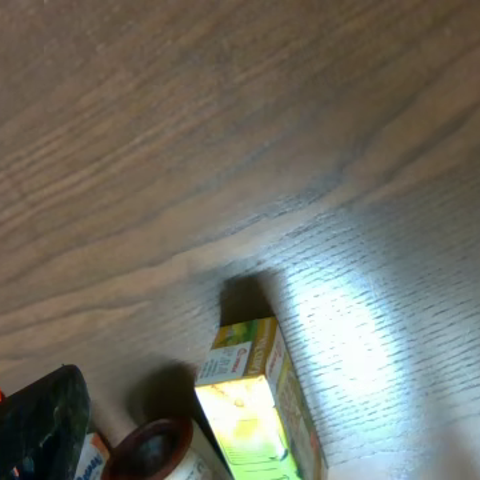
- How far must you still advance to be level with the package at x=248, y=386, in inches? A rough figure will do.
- 4in
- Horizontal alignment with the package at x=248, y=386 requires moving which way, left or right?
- left
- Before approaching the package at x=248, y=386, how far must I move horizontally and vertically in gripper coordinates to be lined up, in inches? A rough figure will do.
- 1in left / 3in down
